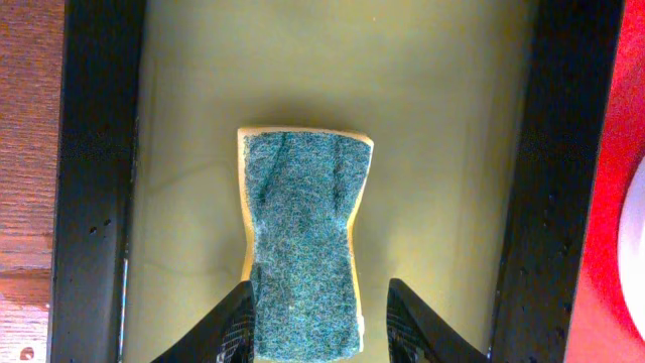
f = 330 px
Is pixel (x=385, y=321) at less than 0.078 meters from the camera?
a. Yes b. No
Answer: b. No
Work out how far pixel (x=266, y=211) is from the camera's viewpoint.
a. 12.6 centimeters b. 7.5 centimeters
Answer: a. 12.6 centimeters
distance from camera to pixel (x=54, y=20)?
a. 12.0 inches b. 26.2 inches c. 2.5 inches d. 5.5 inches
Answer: d. 5.5 inches
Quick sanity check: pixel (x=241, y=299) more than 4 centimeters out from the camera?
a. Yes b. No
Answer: a. Yes
